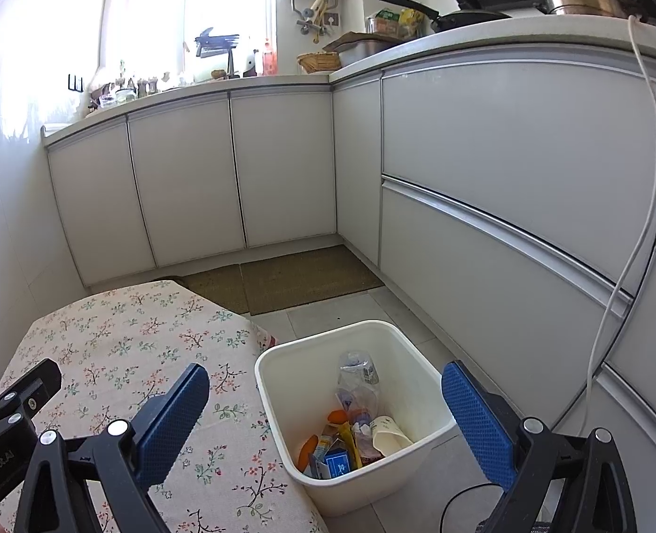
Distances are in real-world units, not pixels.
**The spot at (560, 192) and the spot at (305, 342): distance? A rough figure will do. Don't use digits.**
Forty-six centimetres

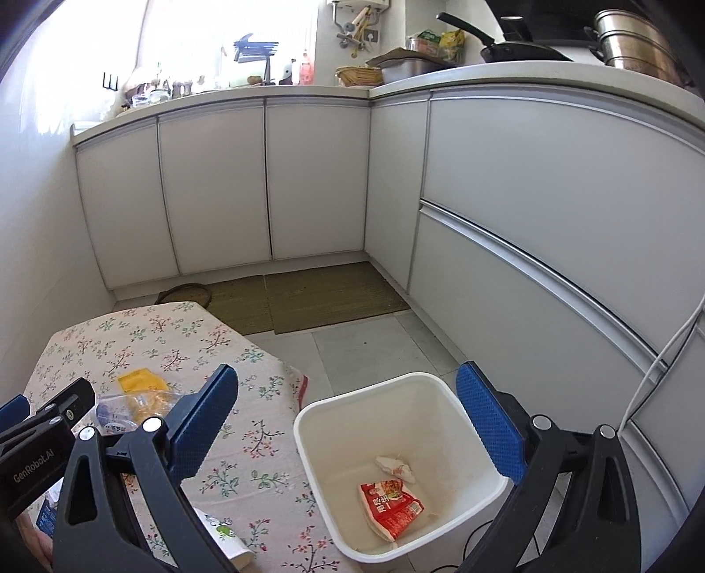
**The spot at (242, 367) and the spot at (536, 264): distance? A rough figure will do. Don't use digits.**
Fifty-three centimetres

